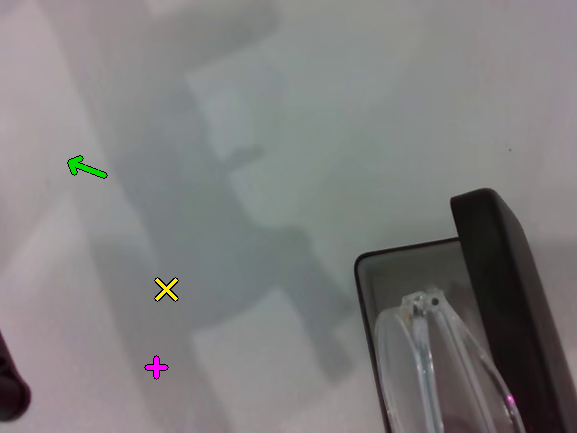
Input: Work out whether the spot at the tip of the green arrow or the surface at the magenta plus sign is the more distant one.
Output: The spot at the tip of the green arrow
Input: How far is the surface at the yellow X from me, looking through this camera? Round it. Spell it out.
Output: Twenty-eight centimetres
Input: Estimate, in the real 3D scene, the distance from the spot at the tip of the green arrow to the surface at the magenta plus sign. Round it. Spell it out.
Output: Thirteen centimetres
